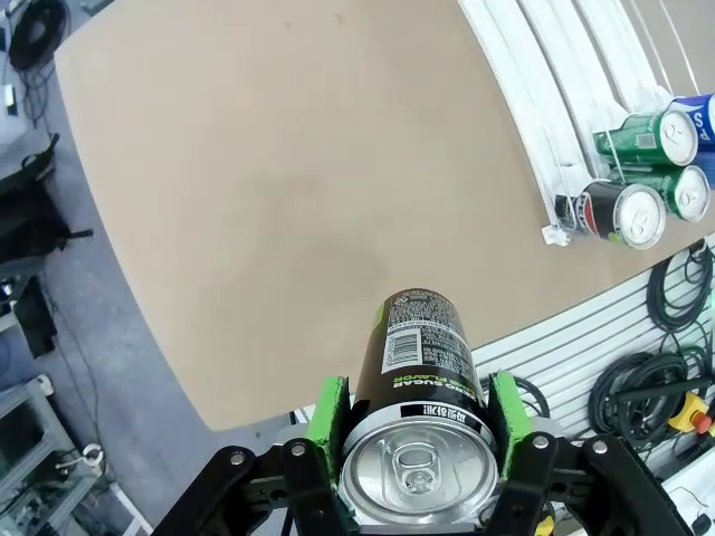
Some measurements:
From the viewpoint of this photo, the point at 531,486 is 80 millimeters away.
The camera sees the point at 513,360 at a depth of 625 millimeters.
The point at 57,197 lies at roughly 1353 millimeters from the camera.
